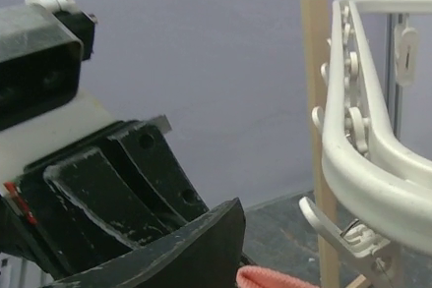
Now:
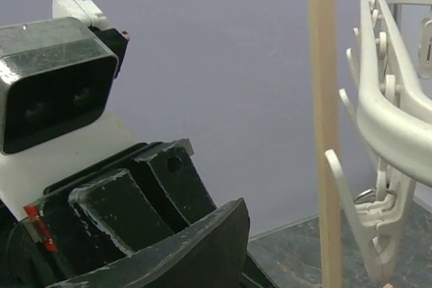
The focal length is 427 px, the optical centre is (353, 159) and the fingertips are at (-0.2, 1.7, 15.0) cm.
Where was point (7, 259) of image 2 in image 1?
[6, 229]
